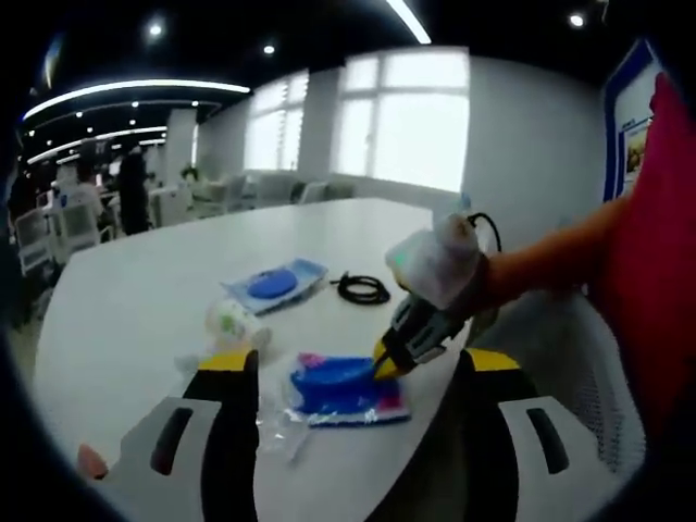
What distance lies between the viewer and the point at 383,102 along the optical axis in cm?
233.1

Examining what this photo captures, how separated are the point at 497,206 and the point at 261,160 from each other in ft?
12.350

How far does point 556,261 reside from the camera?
0.165m

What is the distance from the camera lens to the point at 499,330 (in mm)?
282

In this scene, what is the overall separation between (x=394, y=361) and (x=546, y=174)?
234.8cm

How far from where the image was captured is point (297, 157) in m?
3.197

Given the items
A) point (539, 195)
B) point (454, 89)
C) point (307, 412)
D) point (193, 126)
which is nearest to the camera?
point (307, 412)

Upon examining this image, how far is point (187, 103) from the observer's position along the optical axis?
3285mm

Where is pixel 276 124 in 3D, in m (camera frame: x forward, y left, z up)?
(3.314, 1.376, 2.218)

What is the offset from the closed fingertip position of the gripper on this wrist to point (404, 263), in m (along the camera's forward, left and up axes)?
(0.066, -0.041, 0.043)

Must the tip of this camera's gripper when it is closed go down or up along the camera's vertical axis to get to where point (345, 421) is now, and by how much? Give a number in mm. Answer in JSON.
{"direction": "down", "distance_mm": 129}

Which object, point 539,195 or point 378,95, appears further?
point 378,95

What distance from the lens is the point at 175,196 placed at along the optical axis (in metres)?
2.175

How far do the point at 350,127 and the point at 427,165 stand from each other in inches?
45.07

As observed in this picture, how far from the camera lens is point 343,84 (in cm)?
251.7

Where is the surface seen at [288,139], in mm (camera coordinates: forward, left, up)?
(3244, 1097, 1833)

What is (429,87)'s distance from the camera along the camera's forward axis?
78.25 inches

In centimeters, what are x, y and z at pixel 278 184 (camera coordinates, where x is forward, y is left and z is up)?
(272.6, 99.9, 89.7)

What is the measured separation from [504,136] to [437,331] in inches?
92.35

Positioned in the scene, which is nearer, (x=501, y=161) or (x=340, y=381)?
(x=340, y=381)

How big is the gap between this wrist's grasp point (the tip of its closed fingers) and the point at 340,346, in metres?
0.224

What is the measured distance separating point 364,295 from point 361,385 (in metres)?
0.229

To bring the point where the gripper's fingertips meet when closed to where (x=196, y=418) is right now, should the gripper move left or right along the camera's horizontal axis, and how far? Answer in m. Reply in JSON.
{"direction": "left", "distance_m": 0.048}

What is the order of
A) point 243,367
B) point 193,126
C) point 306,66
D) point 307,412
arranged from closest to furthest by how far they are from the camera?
1. point 243,367
2. point 307,412
3. point 306,66
4. point 193,126

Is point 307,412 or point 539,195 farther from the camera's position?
point 539,195

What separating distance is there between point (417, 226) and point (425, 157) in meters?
1.470

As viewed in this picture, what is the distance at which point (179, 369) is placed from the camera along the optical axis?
21.7 cm
